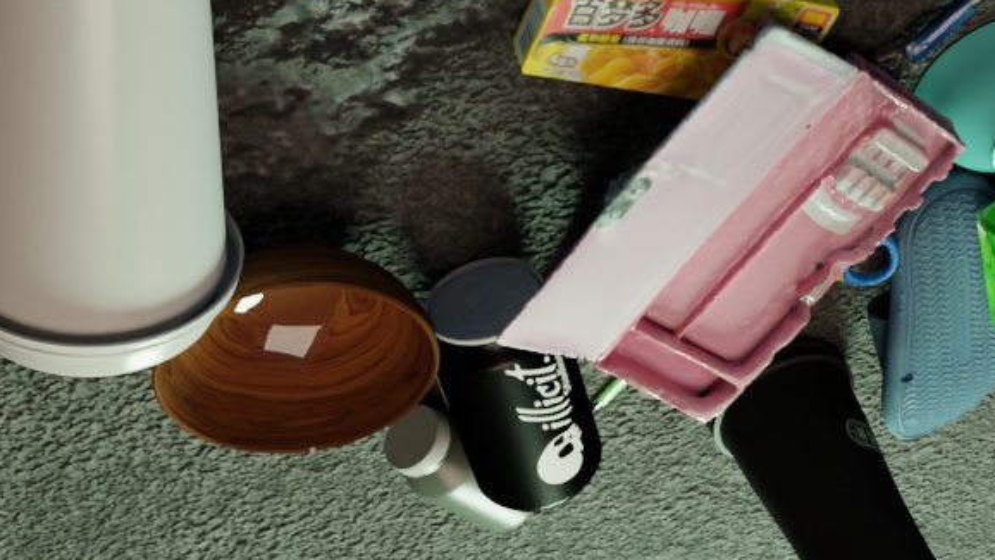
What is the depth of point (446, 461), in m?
0.986
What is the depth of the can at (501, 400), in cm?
93.1
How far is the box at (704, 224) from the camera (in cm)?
86.4
